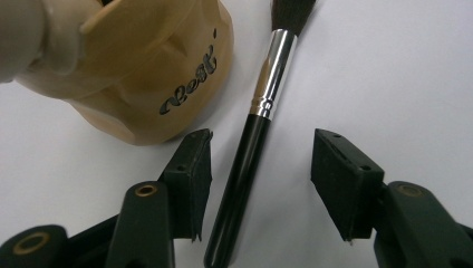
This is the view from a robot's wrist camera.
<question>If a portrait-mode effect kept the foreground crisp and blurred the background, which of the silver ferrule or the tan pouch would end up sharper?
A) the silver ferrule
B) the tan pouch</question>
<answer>B</answer>
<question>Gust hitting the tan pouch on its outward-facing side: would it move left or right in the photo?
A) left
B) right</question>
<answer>B</answer>
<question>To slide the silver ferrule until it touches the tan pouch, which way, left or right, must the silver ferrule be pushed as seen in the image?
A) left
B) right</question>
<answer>A</answer>
